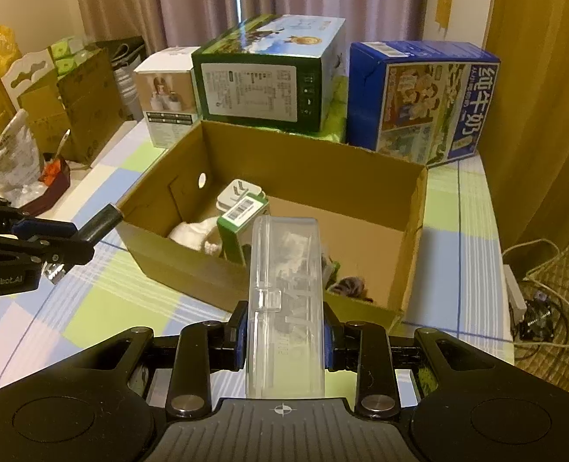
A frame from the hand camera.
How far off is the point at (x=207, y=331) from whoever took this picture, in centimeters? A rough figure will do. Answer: 9 cm
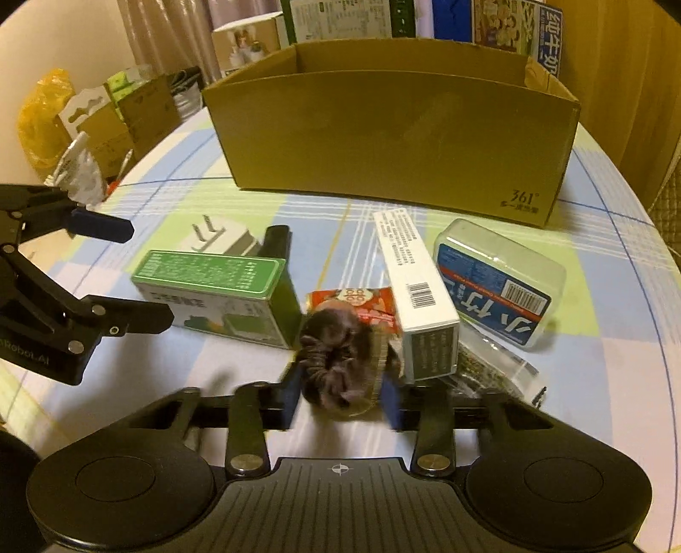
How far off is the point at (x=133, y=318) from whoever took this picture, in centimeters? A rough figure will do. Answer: 14 cm
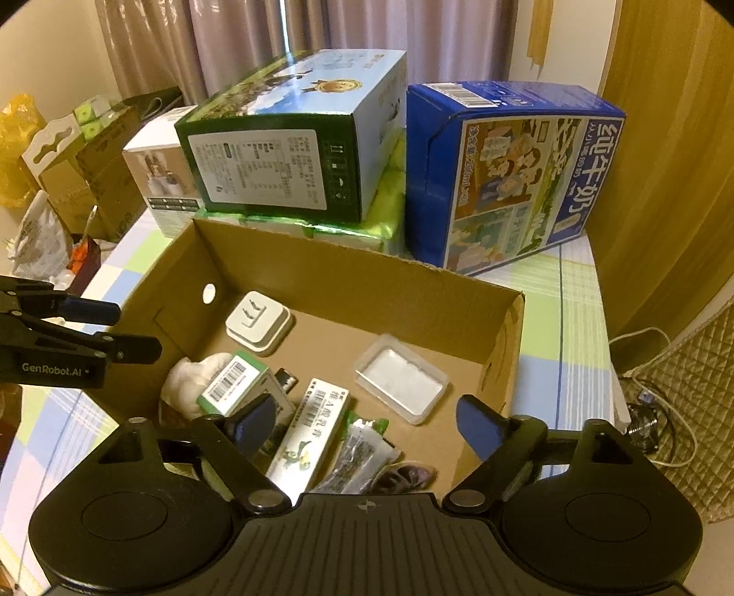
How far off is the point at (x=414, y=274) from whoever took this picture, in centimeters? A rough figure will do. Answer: 28 cm
